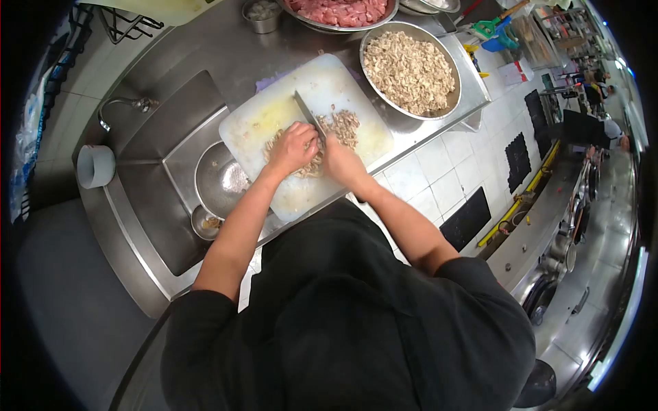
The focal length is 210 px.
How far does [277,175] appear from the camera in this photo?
18.27 inches

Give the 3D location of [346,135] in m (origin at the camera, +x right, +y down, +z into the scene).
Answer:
(0.037, -0.164, 0.536)

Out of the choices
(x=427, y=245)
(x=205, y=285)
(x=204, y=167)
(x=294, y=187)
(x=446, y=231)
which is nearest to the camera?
(x=205, y=285)

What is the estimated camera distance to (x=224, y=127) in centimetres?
49.0

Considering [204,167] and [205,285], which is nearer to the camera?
[205,285]

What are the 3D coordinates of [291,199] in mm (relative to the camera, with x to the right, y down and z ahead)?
(-108, 3, 553)

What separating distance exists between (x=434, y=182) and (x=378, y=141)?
1.174 meters

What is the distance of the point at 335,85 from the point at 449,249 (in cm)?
49.1

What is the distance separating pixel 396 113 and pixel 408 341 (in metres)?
0.600

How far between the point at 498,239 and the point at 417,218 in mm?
2250

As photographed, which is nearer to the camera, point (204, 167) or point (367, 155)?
point (367, 155)

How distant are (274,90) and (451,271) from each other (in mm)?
572

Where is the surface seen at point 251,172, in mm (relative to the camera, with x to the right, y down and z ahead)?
(-212, -67, 522)

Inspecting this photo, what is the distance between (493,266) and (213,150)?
1809 mm

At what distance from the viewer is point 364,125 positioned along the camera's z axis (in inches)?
21.86

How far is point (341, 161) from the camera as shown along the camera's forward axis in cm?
45.7

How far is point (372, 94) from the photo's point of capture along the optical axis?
1.859 feet

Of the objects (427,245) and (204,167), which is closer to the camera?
(427,245)

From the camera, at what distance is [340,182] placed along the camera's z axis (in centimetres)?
45.6

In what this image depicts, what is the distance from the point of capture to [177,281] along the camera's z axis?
55.5 centimetres

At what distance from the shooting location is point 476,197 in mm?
1626

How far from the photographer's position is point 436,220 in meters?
1.600

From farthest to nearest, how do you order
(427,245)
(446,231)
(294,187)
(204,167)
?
(446,231) → (204,167) → (294,187) → (427,245)
